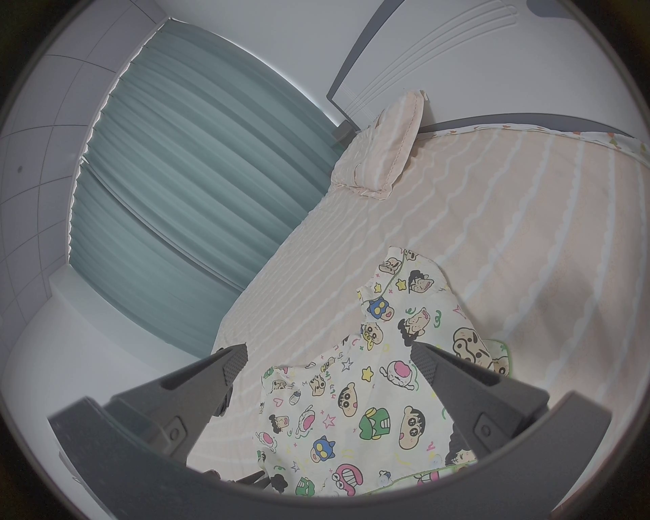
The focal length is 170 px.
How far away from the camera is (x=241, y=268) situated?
1.608m

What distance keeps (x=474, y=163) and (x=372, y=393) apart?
50.6 cm

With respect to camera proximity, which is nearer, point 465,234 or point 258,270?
point 465,234

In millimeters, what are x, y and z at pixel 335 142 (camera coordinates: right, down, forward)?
(91, -981, 1294)

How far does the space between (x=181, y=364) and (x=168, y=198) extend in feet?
7.120

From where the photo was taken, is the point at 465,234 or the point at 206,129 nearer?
the point at 465,234

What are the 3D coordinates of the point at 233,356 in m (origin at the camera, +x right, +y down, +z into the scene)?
(-0.046, 0.048, 0.075)

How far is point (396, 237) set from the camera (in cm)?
37.7

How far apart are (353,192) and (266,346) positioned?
70.8cm

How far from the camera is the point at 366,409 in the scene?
7.99 inches

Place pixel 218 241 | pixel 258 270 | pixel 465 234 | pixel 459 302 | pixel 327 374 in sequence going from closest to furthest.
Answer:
1. pixel 459 302
2. pixel 465 234
3. pixel 327 374
4. pixel 218 241
5. pixel 258 270

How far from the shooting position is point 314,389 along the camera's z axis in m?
0.298

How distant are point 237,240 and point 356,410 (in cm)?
156.7

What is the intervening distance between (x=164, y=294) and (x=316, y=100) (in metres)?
2.439

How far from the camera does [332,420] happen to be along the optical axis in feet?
0.745

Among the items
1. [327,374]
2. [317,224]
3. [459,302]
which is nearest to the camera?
[459,302]

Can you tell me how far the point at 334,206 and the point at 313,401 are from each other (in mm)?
789

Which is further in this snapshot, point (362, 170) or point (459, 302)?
point (362, 170)

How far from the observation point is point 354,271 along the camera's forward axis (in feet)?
1.410

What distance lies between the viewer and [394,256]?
0.339 m

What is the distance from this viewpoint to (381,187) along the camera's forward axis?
1.785ft

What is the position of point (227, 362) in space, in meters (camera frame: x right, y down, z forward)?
(-0.046, 0.049, 0.070)

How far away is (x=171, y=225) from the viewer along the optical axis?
4.140ft
